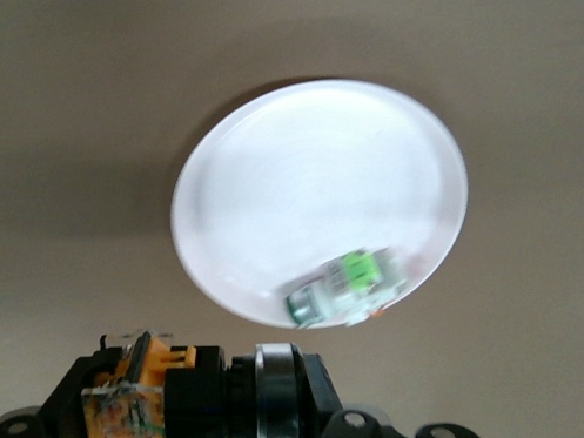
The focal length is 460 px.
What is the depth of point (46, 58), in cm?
25.4
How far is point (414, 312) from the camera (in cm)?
35.6
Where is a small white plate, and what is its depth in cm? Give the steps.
Position in the image: (326, 169)
Edge pixels: (173, 237), (462, 160)
Size in the image = √((462 − 173)² + (237 − 160)²) = 299 px
Actual size ≈ 18.5 cm
Distance = focal length × actual size ÷ size in the image = 460 × 18.5 ÷ 299 = 28.5 cm
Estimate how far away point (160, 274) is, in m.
0.334
